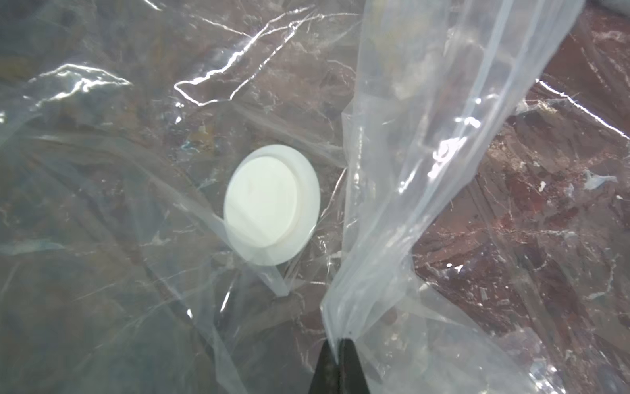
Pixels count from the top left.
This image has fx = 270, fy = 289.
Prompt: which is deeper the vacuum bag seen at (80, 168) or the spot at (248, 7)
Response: Probably the spot at (248, 7).

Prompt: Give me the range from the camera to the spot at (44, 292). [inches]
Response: The spot at (44, 292) sits about 6.3in away.

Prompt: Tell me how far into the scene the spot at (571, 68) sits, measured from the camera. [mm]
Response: 192mm.

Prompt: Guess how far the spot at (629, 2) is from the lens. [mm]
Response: Maybe 198mm.

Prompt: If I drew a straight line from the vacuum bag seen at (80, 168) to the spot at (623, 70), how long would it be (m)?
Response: It comes to 0.398m.

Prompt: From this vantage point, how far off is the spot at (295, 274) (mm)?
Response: The depth is 156mm.

